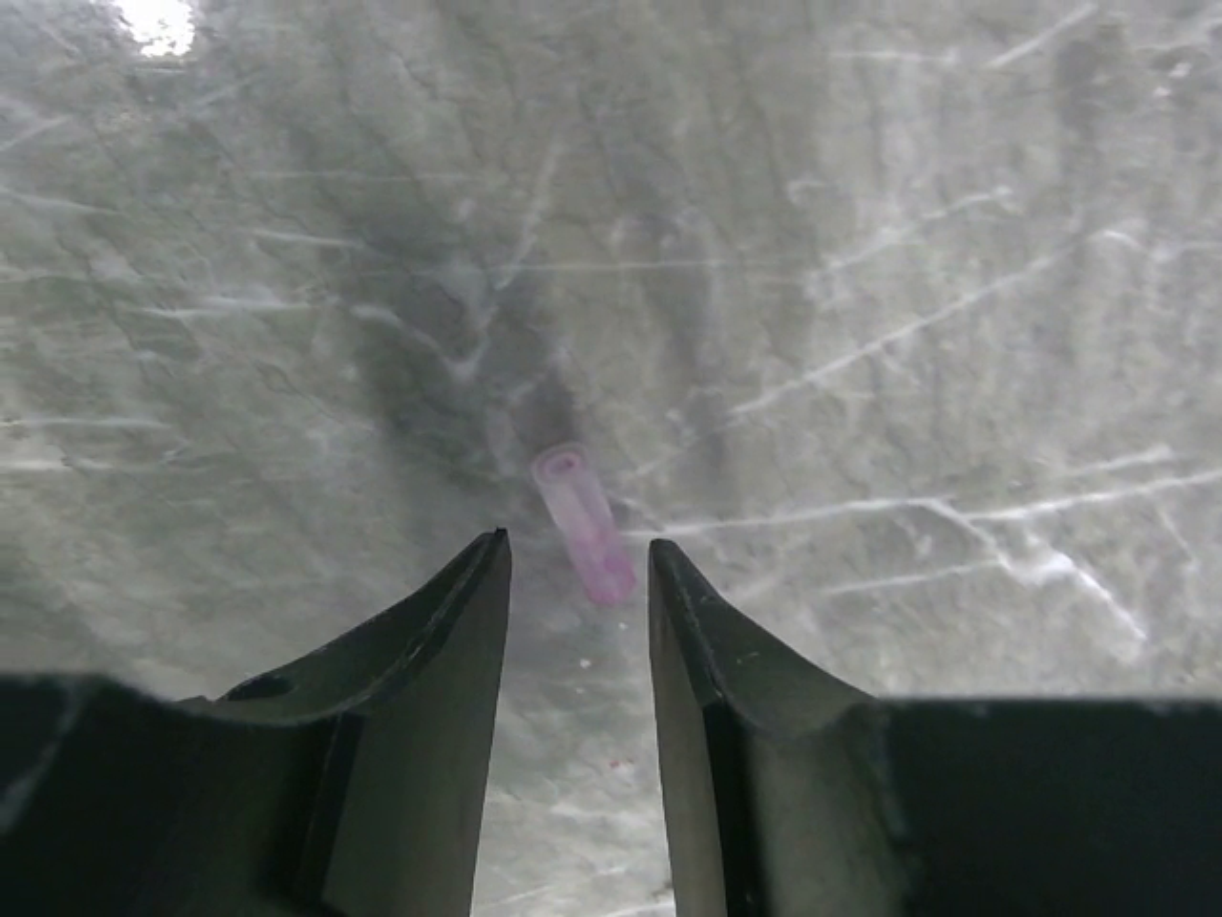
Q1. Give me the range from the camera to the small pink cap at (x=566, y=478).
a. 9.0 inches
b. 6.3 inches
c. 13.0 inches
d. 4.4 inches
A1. b

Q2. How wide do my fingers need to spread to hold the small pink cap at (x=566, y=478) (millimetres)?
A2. 11 millimetres

